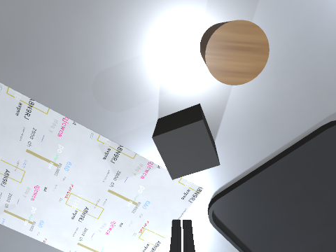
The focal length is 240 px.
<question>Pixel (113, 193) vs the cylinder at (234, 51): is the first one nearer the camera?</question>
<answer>No.</answer>
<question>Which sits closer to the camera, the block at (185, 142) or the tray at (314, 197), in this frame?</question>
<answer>The block.</answer>
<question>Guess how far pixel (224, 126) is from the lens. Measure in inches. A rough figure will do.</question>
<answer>Approximately 11 inches.</answer>
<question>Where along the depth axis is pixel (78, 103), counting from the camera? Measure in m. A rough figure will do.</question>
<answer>Approximately 0.27 meters.</answer>
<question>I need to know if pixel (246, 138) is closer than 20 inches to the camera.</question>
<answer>Yes.</answer>
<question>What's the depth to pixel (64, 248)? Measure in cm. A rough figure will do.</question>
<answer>Approximately 36 centimeters.</answer>
